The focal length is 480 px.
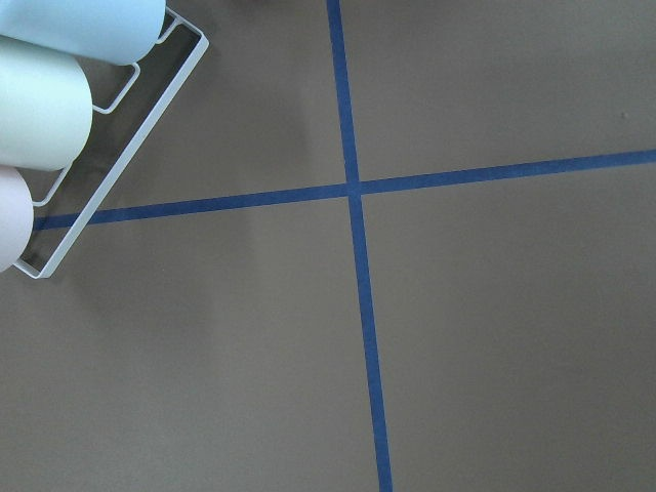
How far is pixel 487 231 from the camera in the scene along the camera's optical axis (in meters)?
0.36

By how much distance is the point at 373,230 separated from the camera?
360 millimetres

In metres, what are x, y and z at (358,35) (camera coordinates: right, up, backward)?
(0.023, 0.162, -0.362)

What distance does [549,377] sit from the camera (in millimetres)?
354

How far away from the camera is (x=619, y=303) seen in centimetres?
35.2

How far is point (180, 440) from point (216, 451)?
0.03 meters

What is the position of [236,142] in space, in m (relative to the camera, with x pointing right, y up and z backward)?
(-0.071, 0.081, -0.365)

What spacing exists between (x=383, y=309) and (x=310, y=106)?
0.16 m

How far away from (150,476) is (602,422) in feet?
1.13

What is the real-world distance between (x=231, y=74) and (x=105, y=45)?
0.11 meters

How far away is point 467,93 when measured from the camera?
0.36 metres

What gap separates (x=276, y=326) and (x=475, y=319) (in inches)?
5.89

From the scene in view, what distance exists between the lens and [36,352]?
0.37m

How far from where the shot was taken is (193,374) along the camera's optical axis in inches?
14.37

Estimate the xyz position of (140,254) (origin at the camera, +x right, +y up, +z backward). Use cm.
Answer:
(-14.4, -0.5, -36.7)

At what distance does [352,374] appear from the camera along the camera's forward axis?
1.181 feet

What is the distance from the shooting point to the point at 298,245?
362 mm

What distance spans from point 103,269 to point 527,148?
335mm
